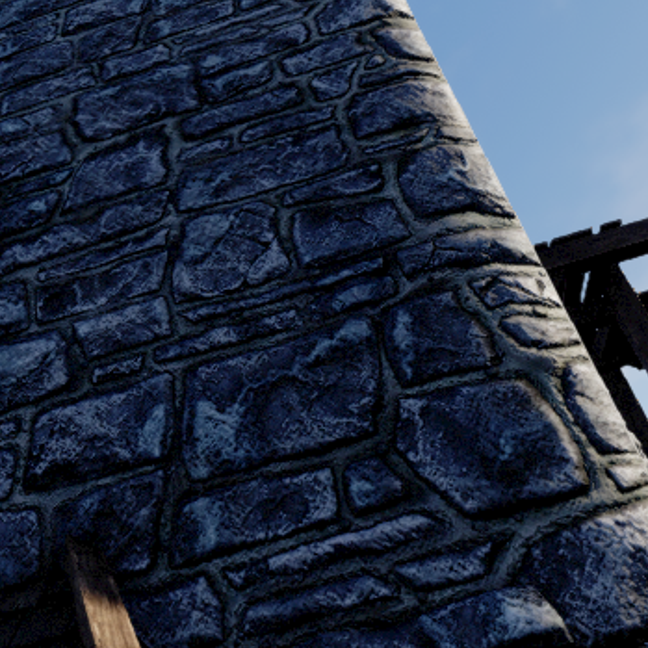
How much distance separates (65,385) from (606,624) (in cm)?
320

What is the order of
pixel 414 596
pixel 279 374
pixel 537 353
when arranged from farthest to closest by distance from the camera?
pixel 279 374 → pixel 537 353 → pixel 414 596

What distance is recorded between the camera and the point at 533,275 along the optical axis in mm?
3441

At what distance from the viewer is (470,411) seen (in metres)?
2.91

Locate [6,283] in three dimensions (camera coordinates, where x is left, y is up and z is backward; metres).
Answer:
(2.20, 0.25, -4.42)

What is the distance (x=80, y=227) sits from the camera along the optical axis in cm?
460

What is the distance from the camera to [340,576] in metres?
2.56

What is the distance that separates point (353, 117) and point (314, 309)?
1742 millimetres

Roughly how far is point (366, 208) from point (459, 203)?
59cm

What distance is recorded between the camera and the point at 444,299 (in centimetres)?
338

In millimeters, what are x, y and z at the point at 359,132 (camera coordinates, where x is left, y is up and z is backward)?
(-270, 1315, -4479)

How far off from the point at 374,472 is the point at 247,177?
251cm

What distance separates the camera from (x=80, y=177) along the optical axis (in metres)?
4.99

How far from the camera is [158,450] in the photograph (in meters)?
3.24

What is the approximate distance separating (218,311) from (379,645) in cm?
220

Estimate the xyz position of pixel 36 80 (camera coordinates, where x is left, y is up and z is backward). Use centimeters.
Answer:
(261, 216, -610)

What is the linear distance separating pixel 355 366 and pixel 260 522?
98cm

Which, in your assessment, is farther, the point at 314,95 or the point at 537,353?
the point at 314,95

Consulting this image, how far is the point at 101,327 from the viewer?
12.9 feet

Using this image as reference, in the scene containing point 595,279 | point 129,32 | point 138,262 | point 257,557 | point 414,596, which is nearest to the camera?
point 414,596

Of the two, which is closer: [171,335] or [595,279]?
[171,335]

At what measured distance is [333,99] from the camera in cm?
480
